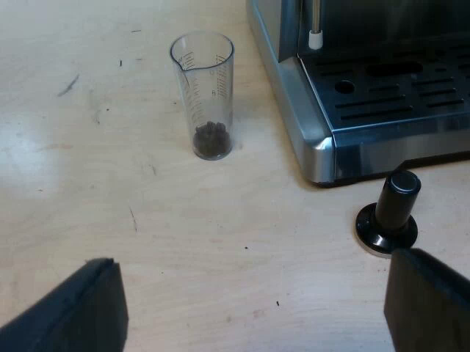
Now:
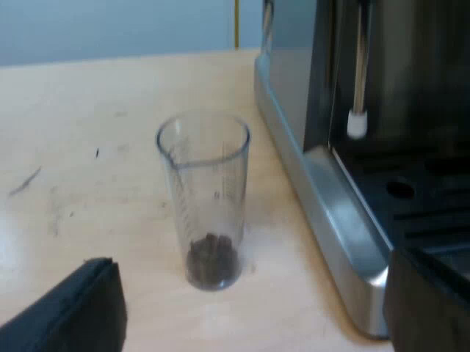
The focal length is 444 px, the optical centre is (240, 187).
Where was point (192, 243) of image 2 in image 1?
[197, 127]
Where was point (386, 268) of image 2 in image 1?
[326, 138]
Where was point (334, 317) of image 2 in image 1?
[294, 176]
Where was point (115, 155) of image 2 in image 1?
[135, 65]
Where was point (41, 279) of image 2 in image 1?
[93, 154]
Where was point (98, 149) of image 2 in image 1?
[121, 61]
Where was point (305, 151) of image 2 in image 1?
[280, 61]
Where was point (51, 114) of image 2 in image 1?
[78, 30]
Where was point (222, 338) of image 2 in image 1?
[219, 189]
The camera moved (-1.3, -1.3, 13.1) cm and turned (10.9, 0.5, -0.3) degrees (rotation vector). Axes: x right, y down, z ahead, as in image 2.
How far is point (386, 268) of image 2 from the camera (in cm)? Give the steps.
Match in image 1: (326, 138)
Lens distortion: small
Corrected for the turn = (326, 138) rotated by (-10.9, -0.5, 0.3) degrees = (322, 223)
Shift in x = 322 - 386 = -64 px
Pixels from centre = 322 - 240 = 82 px
Depth = (focal length × move right - pixels from centre × move ahead) / shift = (444 × (-1.3) - 82 × 13.1) / (-64) = (-577.2 - 1074.2) / (-64) = -1651.4 / (-64) = 25.8 cm
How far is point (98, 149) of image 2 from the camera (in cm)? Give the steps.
Match in image 1: (121, 61)
Lens distortion: small
Corrected for the turn = (121, 61) rotated by (-10.9, -0.5, 0.3) degrees = (121, 148)
Shift in x = 121 - 98 = 23 px
Pixels from centre = 121 - 240 = -119 px
Depth = (focal length × move right - pixels from centre × move ahead) / shift = (444 × (-1.3) - (-119) × 13.1) / 23 = (-577.2 - (-1558.9)) / 23 = 981.7 / 23 = 42.7 cm
